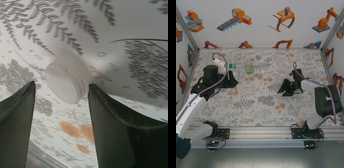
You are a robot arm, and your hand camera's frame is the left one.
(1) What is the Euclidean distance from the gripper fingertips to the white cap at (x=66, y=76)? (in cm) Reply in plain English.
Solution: From the fingertips, the distance to the white cap at (x=66, y=76) comes to 1 cm.
